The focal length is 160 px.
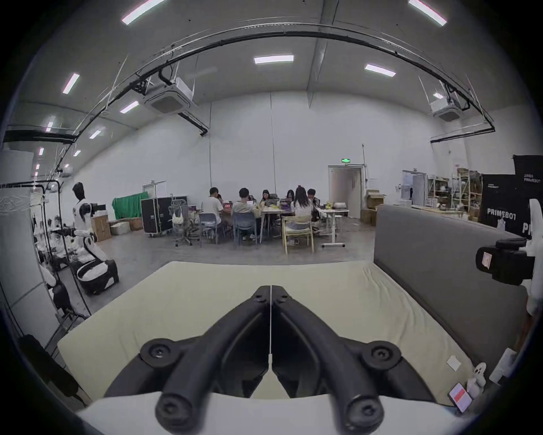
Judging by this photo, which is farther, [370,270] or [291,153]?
[291,153]

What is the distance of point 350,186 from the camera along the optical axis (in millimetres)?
6119

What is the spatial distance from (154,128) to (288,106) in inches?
254.25

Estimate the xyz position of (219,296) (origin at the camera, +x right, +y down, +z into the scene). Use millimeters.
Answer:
(-328, 493, 910)

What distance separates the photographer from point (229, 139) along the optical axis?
5678 mm

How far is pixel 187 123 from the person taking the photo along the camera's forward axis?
222.80 inches

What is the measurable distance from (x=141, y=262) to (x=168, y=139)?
5962 millimetres

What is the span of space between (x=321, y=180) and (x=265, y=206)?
2.65 meters

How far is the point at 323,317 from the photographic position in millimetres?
683

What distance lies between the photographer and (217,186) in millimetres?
5987

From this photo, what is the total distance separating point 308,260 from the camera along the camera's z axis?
258.4 cm

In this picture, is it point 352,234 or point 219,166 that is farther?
point 219,166

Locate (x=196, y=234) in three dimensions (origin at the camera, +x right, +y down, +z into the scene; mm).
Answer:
(-2221, 474, 4407)

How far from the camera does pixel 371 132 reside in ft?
17.00

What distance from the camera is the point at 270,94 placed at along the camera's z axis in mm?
5271

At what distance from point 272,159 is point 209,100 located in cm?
394.9

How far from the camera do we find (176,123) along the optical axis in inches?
223.50

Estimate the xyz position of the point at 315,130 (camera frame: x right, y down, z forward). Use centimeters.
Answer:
(167.8, -333.0, 539.5)

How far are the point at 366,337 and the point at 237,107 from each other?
23.868 ft

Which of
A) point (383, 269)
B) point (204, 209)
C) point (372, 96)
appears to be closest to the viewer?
point (383, 269)

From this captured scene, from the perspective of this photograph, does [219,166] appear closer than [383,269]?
No

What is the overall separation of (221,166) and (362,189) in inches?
222.05

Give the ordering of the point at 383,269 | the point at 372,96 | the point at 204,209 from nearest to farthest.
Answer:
the point at 383,269 < the point at 204,209 < the point at 372,96
